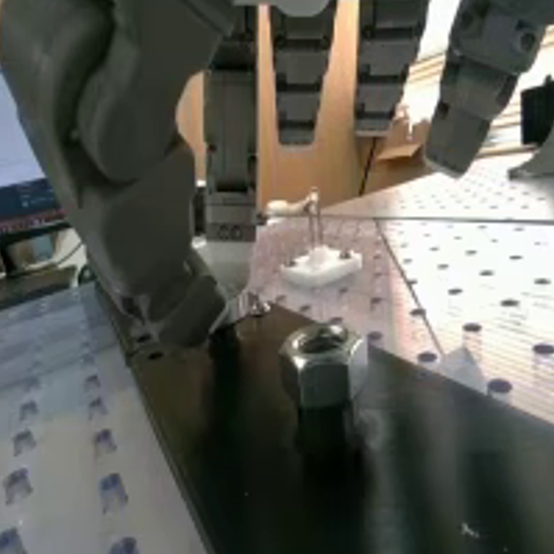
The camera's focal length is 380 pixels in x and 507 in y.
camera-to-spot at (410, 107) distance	124.9 inches
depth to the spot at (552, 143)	15.3 inches
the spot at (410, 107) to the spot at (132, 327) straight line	133.4 inches
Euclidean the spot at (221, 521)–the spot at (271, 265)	8.4 inches
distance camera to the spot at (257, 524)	3.0 inches
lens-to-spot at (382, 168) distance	128.0 inches
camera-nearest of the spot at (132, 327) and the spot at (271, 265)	the spot at (132, 327)
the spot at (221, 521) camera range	3.1 inches
